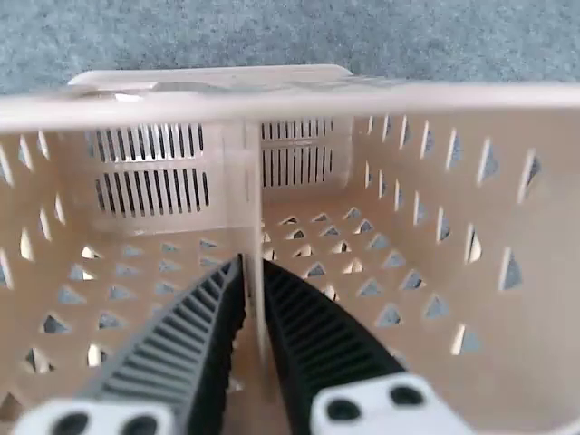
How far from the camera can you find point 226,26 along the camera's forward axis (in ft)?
0.748

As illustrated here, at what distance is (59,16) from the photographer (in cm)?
21.2

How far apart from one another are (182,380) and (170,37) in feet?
0.626

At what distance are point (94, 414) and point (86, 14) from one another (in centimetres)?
20.7

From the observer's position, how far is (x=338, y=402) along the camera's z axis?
0.075 meters

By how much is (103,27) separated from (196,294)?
0.170 meters

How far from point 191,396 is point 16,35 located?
0.218 meters

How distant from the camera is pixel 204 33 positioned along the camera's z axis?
0.225m

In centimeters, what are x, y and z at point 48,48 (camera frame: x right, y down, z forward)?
(-12.1, -8.6, 21.2)

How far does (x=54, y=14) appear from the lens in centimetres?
21.2

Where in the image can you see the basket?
(435, 227)

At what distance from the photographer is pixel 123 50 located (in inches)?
8.52

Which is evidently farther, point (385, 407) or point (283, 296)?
point (283, 296)

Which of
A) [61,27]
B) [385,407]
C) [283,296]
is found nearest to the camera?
[385,407]

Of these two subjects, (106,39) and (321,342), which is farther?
(106,39)

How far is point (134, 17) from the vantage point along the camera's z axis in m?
0.214

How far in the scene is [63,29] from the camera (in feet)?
0.694

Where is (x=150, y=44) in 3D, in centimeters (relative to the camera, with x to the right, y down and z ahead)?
(-7.0, -9.1, 21.9)
